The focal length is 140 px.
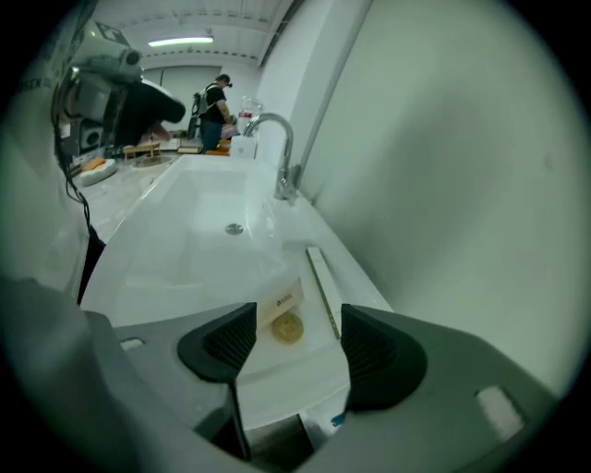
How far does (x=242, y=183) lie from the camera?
648mm

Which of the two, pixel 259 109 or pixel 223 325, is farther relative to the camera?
pixel 259 109

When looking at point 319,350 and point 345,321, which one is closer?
point 345,321

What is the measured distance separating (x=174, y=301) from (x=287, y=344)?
0.599 ft

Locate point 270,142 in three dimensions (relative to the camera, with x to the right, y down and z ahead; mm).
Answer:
(-159, -606, 803)

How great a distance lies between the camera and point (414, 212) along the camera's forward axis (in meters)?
0.24

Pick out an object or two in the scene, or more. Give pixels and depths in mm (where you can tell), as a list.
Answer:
- white counter [288,383]
- flat pale packet [284,300]: 191 mm

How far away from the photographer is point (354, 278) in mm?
248

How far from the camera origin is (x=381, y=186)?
12.29 inches

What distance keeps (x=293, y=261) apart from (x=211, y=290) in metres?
0.17

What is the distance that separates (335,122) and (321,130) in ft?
0.31

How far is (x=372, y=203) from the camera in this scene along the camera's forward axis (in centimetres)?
34.2

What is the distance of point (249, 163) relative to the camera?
72.1cm

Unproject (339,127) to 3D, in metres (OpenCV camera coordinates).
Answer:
(0.164, -0.398, 0.427)

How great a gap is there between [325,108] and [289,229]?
1.921ft

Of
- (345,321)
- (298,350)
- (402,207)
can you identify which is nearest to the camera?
(345,321)

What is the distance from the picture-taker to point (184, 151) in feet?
9.12

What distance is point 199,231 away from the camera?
0.44 meters
